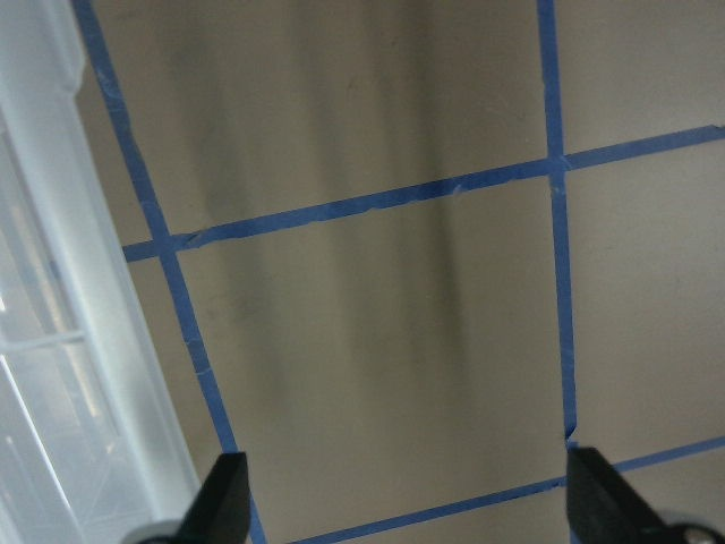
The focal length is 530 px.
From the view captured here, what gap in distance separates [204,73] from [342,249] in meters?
0.123

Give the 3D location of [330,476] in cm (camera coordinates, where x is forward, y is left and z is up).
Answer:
(37.0, 2.4, -14.4)

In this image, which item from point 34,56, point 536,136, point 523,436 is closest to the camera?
point 34,56

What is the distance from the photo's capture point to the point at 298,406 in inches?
13.73

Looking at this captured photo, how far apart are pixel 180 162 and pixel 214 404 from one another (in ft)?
0.504

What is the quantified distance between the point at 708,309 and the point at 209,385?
13.51 inches

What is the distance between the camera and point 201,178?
294 mm

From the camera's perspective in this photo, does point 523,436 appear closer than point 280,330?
No

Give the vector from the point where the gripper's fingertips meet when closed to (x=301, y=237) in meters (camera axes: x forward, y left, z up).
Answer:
(0.152, 0.049, 0.078)

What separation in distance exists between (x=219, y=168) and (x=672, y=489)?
1.365 ft

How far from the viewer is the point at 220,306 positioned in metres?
0.320

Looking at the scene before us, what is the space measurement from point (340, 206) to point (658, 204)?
203 millimetres

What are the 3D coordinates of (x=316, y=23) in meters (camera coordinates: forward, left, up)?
(0.277, 0.025, 0.131)

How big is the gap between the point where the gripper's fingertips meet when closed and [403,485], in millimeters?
241

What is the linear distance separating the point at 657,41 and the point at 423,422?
27.7cm

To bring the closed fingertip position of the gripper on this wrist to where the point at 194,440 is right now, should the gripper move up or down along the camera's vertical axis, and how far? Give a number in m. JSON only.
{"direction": "down", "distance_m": 0.053}

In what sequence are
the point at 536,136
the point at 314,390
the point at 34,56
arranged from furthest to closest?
the point at 314,390
the point at 536,136
the point at 34,56

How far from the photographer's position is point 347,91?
28.9 cm

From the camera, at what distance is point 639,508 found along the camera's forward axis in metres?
0.112

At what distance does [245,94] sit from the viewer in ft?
0.930

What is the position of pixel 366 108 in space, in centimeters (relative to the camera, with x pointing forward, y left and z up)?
(29.4, -0.1, 9.1)

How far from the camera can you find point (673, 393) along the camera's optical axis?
385 mm

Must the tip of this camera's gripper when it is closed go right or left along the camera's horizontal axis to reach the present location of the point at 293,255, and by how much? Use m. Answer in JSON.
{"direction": "left", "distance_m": 0.054}

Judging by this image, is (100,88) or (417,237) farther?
(417,237)

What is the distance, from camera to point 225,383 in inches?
13.25

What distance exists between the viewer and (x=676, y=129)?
0.321 m

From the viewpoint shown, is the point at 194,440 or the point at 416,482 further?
the point at 416,482
